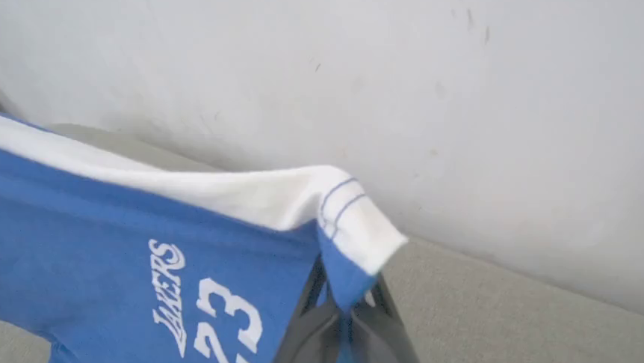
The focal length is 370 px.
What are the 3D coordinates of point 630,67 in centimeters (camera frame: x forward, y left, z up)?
(28.9, -25.4, 9.5)

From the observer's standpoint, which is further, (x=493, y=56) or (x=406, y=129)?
(x=406, y=129)

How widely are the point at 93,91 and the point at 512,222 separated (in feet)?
2.34

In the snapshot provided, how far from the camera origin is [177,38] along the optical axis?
494 mm

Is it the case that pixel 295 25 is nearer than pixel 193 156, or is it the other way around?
pixel 295 25

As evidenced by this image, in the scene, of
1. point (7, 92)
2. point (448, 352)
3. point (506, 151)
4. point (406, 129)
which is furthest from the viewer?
point (7, 92)

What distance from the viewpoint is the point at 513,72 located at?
1.104 ft

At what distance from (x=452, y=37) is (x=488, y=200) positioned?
0.22m

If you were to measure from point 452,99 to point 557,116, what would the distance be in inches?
4.01

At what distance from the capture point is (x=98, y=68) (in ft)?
2.02

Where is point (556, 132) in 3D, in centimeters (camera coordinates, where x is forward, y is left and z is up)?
(35.9, -23.5, 5.0)

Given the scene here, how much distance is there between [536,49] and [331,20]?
0.636ft

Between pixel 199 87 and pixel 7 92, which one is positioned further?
pixel 7 92

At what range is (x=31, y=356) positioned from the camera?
347 mm

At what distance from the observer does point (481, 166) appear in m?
0.43

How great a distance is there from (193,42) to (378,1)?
0.25 meters

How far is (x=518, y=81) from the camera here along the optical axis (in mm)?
340

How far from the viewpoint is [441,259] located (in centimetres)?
40.0

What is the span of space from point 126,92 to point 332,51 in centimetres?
40.0

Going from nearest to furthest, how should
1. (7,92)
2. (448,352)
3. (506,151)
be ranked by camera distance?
(448,352) → (506,151) → (7,92)

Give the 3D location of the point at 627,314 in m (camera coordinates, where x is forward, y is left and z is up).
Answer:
(0.343, -0.314, -0.136)

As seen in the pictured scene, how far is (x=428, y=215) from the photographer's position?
1.760 ft

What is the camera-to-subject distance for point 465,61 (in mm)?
350
